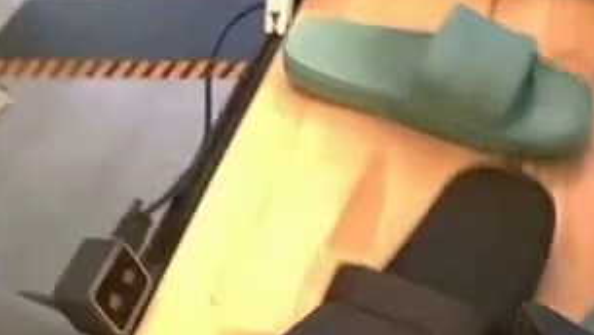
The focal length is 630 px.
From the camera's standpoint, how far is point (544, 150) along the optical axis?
0.448 m

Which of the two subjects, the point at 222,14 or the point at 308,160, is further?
the point at 222,14

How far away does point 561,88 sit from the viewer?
0.475 meters

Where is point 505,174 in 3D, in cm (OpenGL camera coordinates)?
(14.1, -0.4, -41.5)

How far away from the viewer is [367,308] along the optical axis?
1.037ft

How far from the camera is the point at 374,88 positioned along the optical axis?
50.7 cm

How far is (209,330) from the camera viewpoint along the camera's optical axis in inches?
15.84

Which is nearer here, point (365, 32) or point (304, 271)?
point (304, 271)

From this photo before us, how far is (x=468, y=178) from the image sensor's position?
41.5 centimetres

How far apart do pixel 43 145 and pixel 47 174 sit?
153mm

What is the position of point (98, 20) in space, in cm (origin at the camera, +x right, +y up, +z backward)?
(-79.5, 59.2, -275.1)

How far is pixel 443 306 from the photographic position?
1.015ft

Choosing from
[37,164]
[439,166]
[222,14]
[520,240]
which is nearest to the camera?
[520,240]

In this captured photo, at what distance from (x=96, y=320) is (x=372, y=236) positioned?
0.603 feet

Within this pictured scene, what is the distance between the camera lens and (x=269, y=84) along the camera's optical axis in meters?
0.581

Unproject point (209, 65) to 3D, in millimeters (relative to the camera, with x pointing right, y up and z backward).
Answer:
(-302, 360, -2352)

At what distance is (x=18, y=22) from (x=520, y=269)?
2.853 metres

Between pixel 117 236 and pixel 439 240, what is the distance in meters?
0.201

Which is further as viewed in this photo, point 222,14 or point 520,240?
point 222,14

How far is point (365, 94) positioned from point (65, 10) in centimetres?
261.3

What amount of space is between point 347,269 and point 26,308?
47.7 centimetres

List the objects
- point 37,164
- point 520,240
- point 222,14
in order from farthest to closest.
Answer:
point 222,14, point 37,164, point 520,240

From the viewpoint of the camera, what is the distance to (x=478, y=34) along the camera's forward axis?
469 millimetres
